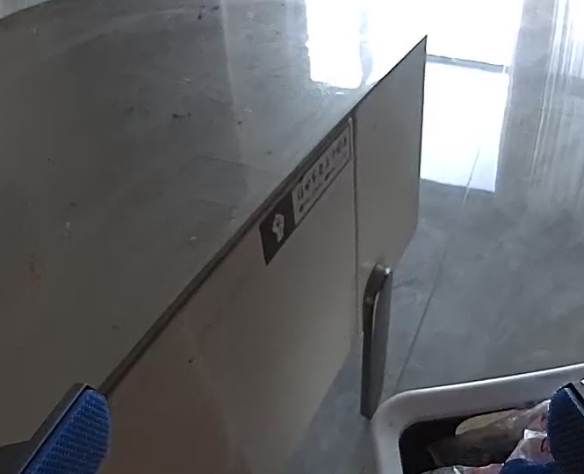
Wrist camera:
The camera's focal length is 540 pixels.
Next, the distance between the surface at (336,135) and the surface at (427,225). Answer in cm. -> Approximately 62.3 cm.
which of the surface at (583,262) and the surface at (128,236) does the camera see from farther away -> The surface at (583,262) is further away.
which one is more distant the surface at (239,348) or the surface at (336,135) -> The surface at (336,135) is further.
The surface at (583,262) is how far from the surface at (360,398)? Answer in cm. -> They're about 45.5 cm apart.
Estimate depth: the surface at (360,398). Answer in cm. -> Estimated at 64.2 cm.
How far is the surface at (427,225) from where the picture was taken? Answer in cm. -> About 91.9 cm from the camera.
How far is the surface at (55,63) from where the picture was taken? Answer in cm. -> The surface at (55,63) sits about 49.2 cm away.
